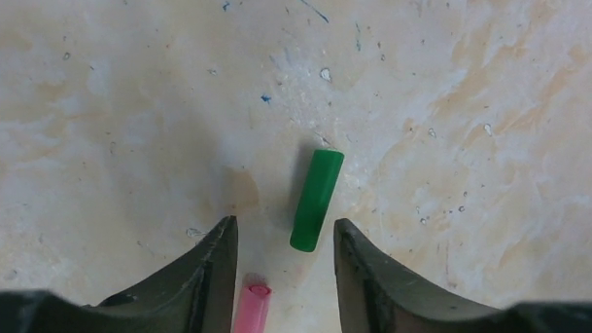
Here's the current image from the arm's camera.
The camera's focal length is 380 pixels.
In this wrist-cam shot, is the pink cap at (254,301) on the left or the right side of the fingers? left
I need to line up with the green cap at (325,166). How far sideways (millimeters)? right: 14 millimeters
how far till the fingertips are even with the green cap at (325,166)
Give it in millimeters. 17 millimeters
